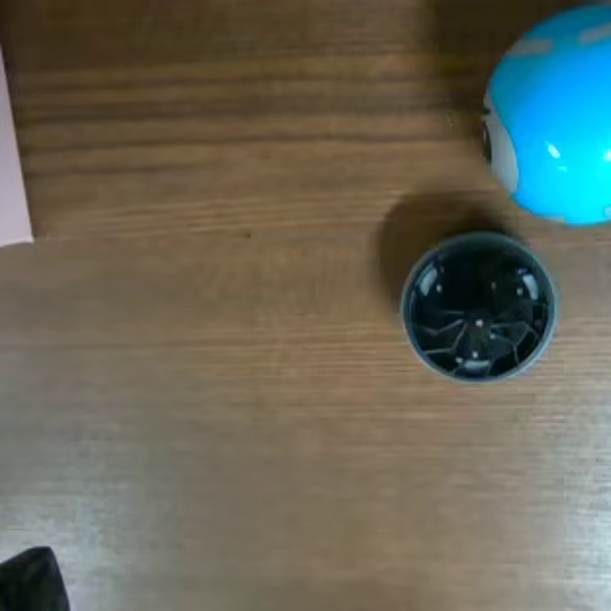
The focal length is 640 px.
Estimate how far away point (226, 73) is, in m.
0.226
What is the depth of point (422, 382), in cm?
25.0
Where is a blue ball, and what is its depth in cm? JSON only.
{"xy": [596, 91], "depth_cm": 16.2}
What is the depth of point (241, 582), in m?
0.287
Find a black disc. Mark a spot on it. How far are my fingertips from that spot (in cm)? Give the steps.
Where the fingertips would meet: at (369, 583), depth ≈ 9.5 cm
Black disc: at (478, 296), depth ≈ 21.1 cm
Forward = object depth - fingertip depth = 21.1 - 9.5 = 11.6 cm
Right of the fingertips ≈ 3.6 cm
Down from the fingertips ≈ -5.3 cm
Total distance = √(forward² + right² + down²) = √(11.6² + 3.6² + (-5.3)²) = 13.3 cm
